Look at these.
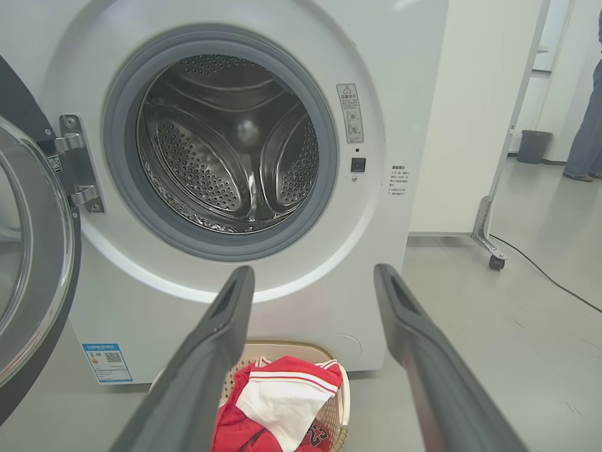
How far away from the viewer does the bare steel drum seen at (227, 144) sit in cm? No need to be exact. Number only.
80
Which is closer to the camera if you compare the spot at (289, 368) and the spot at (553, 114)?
spot at (289, 368)
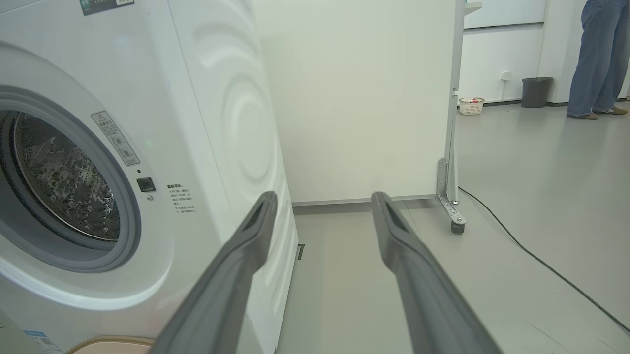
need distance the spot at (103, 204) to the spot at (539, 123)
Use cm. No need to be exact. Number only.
302
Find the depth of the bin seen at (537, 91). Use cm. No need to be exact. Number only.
264
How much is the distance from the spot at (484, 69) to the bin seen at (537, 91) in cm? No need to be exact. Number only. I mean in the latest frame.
64
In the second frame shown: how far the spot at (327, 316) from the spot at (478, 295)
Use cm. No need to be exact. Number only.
44
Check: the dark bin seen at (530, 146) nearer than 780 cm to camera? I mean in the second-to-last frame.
yes
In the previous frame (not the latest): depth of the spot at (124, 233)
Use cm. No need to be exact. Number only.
51
